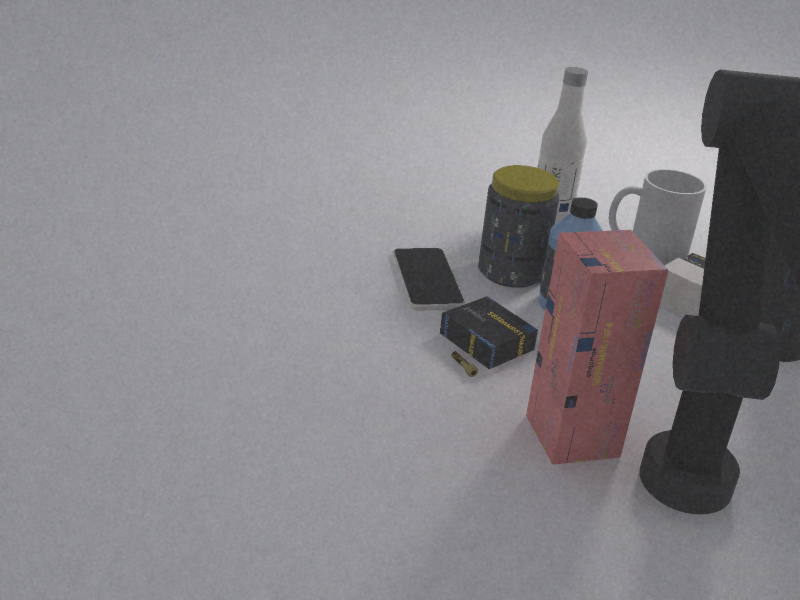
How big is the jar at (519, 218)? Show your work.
Actual size ≈ 15.1 cm
Edge pixels: (510, 286), (527, 166)
Size in the image = √((527 − 510)² + (286 − 166)²) = 121 px
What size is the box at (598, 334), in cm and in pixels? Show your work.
Actual size ≈ 22.5 cm
Edge pixels: (575, 461), (617, 230)
Size in the image = √((617 − 575)² + (461 − 230)²) = 235 px
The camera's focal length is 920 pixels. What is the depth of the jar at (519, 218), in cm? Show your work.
Distance = focal length × actual size / size in the image = 920 × 15.1 / 121 = 114.8 cm
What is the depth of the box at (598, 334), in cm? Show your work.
Distance = focal length × actual size / size in the image = 920 × 22.5 / 235 = 88.1 cm
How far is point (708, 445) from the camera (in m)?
0.81
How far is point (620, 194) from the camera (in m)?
1.22
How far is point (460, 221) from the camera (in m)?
1.32
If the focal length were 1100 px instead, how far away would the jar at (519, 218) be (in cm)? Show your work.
Distance = focal length × actual size / size in the image = 1100 × 15.1 / 121 = 137.3 cm
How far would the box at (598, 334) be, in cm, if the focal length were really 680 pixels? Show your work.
Distance = focal length × actual size / size in the image = 680 × 22.5 / 235 = 65.1 cm
